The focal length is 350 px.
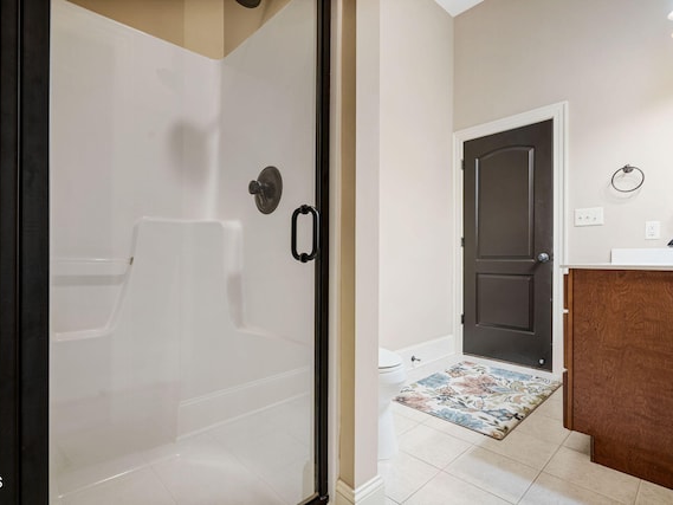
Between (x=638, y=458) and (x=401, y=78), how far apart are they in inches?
97.8

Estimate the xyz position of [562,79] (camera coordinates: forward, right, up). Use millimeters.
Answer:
(2489, 1641, 1252)

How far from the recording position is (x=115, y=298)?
1507 millimetres

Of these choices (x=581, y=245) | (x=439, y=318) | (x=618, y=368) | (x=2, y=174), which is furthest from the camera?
(x=439, y=318)

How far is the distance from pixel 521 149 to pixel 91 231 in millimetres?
2814

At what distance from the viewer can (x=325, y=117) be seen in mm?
1152

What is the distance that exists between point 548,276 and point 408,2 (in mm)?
2292

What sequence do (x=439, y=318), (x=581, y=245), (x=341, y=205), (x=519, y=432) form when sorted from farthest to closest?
(x=439, y=318)
(x=581, y=245)
(x=519, y=432)
(x=341, y=205)

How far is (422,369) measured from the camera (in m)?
2.58

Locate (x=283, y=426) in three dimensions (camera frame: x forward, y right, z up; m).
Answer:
(1.20, -0.18, -0.60)

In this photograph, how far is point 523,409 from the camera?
6.48ft

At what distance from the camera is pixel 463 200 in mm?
3000

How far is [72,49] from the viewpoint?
107cm

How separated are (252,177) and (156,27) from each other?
32.1 inches

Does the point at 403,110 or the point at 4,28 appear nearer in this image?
the point at 4,28

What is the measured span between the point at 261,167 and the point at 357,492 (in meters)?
1.22

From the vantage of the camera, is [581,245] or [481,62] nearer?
[581,245]

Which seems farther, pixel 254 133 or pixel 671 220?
pixel 671 220

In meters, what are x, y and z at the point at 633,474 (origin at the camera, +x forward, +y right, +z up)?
(1.37, 1.19, -0.89)

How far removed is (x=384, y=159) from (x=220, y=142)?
1.15 m

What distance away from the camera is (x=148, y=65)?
1562 millimetres

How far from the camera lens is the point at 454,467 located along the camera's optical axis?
4.77 feet

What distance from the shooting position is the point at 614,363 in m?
1.38
